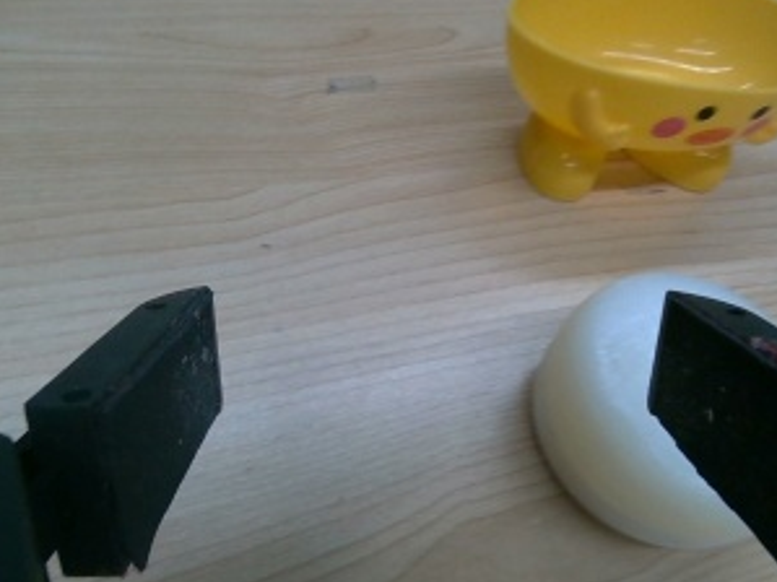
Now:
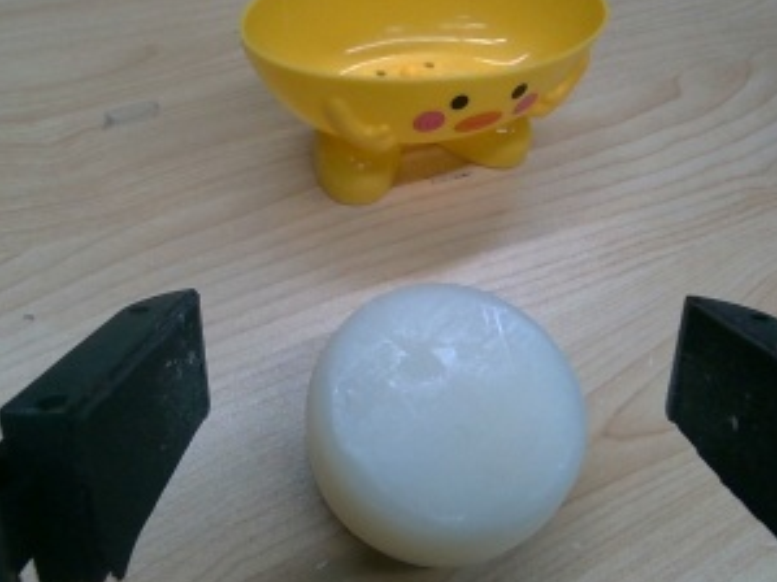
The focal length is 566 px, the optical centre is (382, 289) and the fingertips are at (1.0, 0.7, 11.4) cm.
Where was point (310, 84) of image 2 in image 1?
[571, 72]
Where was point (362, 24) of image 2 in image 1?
[617, 31]
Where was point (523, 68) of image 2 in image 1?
[764, 92]
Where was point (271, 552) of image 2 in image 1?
[491, 500]
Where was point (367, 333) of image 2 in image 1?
[624, 307]
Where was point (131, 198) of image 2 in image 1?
[353, 158]
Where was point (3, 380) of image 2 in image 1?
[244, 297]
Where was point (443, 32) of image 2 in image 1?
[677, 54]
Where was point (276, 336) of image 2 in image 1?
[489, 305]
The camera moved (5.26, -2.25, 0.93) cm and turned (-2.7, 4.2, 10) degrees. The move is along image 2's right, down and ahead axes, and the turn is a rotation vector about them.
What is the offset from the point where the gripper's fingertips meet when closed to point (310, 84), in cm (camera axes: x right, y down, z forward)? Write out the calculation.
Same point in image 1: (571, 72)
Lens distortion: small
Without the rotation = (571, 72) rotated by (2.7, -4.2, -10) degrees = (487, 19)
Parallax in x = 487 - 310 = 177 px
Pixels from centre = 487 - 382 = 105 px
Depth = (focal length * move right - pixels from centre * move ahead) / parallax = (566 * 5.26 - 105 * 0.93) / 177 = (2977.16 - 97.65) / 177 = 2879.51 / 177 = 16.3 cm
Right of the camera = (x - centre x) * depth / focal length = (310 - 382) * 16.3 / 566 = -2.1 cm
Down from the camera = (y - centre y) * depth / focal length = (84 - 289) * 16.3 / 566 = -5.9 cm
Offset = (right, down, depth) - fingertips = (-2.1, -5.9, 16.3) - (1.0, 0.7, 11.4) = (-3.1, -6.6, 4.9) cm
Would the fingertips close on that exact spot? no
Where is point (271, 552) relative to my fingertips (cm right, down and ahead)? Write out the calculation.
Same point in image 1: (491, 500)
Lens distortion: small
Without the rotation = (491, 500) rotated by (2.7, -4.2, -10) degrees = (479, 450)
Parallax in x = 479 - 271 = 208 px
Pixels from centre = 479 - 382 = 97 px
Depth = (focal length * move right - pixels from centre * move ahead) / parallax = (566 * 5.26 - 97 * 0.93) / 208 = (2977.16 - 90.21) / 208 = 2886.95 / 208 = 13.9 cm
Right of the camera = (x - centre x) * depth / focal length = (271 - 382) * 13.9 / 566 = -2.7 cm
Down from the camera = (y - centre y) * depth / focal length = (552 - 289) * 13.9 / 566 = 6.5 cm
Offset = (right, down, depth) - fingertips = (-2.7, 6.5, 13.9) - (1.0, 0.7, 11.4) = (-3.7, 5.8, 2.5) cm
Would the fingertips close on that exact spot? no
